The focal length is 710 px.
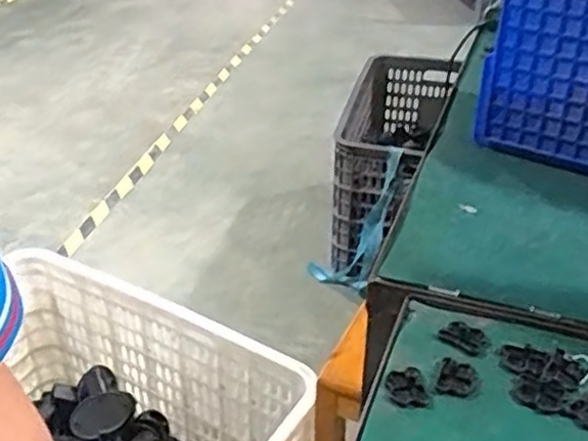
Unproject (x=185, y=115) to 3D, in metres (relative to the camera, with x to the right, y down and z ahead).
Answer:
(-0.385, -0.374, 2.511)

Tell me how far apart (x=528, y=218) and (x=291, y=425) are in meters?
0.478

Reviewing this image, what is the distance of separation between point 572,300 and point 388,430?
20.6cm

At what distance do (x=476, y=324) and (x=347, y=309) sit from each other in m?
1.169

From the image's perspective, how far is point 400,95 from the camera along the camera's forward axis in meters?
1.998

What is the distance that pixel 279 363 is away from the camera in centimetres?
99.2

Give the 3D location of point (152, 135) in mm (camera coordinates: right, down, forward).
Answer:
(-480, -288, 2404)

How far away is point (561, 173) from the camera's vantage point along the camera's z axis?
0.709 m

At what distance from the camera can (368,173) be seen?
155.9cm

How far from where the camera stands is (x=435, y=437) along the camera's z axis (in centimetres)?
43.5

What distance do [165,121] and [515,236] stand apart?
193.6 cm

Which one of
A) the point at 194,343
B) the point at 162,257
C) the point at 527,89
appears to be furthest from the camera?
the point at 162,257

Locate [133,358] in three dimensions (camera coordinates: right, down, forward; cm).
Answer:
(-27.0, 23.2, 119.1)

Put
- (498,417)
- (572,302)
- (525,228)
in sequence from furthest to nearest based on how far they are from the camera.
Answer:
(525,228)
(572,302)
(498,417)

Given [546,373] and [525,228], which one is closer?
[546,373]

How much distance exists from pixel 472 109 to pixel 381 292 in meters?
0.328

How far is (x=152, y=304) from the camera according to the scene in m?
1.107

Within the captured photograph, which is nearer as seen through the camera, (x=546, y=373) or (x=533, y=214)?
(x=546, y=373)

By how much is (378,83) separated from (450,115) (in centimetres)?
128.2

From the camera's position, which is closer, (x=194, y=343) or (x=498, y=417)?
(x=498, y=417)

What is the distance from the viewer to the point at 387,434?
438 millimetres

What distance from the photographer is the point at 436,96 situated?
1.937m

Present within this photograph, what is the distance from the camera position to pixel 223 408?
43.99 inches
